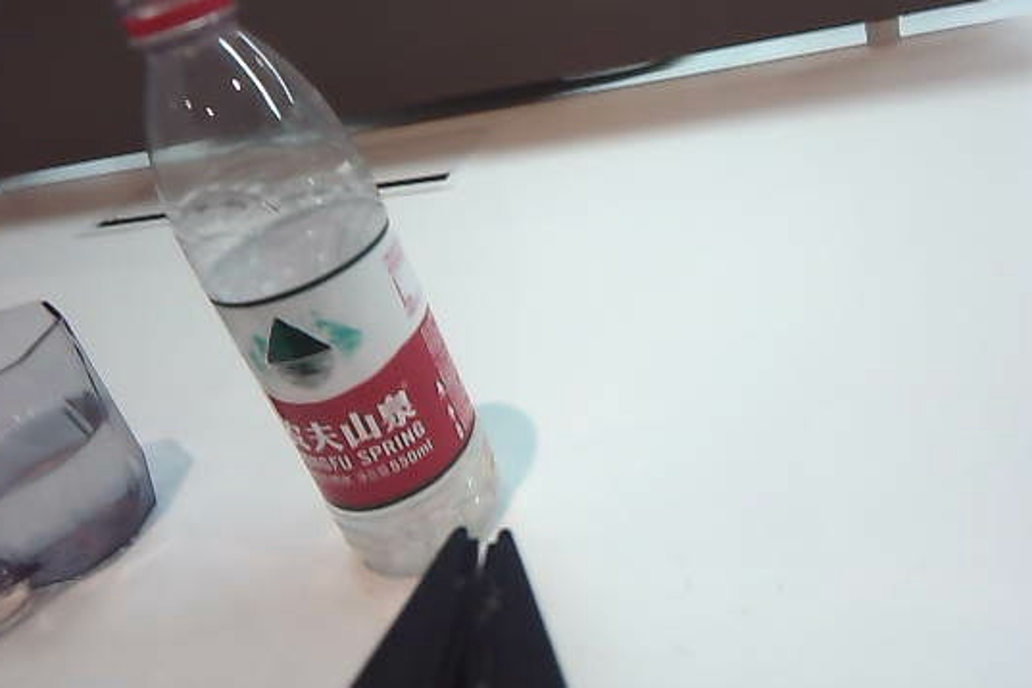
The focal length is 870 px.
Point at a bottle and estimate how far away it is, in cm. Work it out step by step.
Location: (310, 291)
Edge pixels: (211, 302), (386, 214)
Size in the image = √((386 − 211)² + (302 − 214)²) = 196 px
Physical size ≈ 6.0 cm
Depth = focal length × physical size ÷ size in the image = 870 × 6.0 ÷ 196 = 26.6 cm
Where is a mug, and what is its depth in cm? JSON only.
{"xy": [37, 446], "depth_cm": 34.9}
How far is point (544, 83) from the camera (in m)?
0.796
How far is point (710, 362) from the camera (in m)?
0.384
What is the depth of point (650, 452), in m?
0.346
